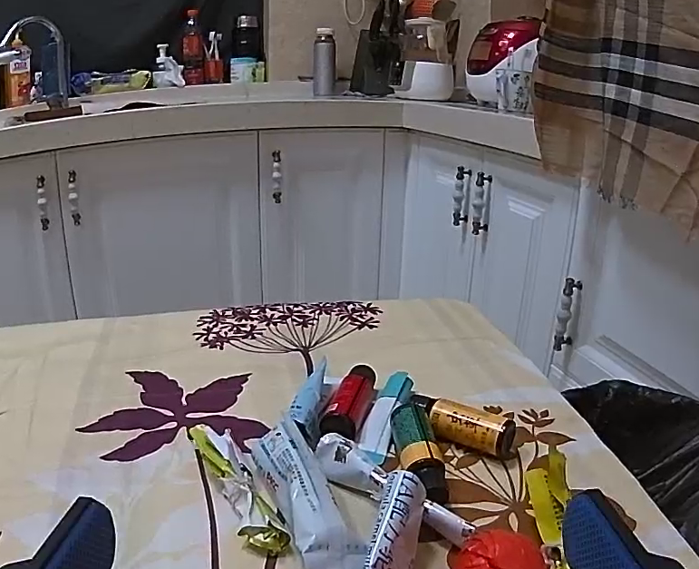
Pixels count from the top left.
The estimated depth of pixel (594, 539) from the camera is 97 millimetres.
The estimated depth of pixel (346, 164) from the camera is 1263 millimetres.
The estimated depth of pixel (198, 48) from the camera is 1598 millimetres.
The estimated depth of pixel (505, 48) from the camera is 1173 millimetres.
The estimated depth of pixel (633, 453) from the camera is 539 millimetres.
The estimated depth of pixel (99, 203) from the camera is 1096 millimetres.
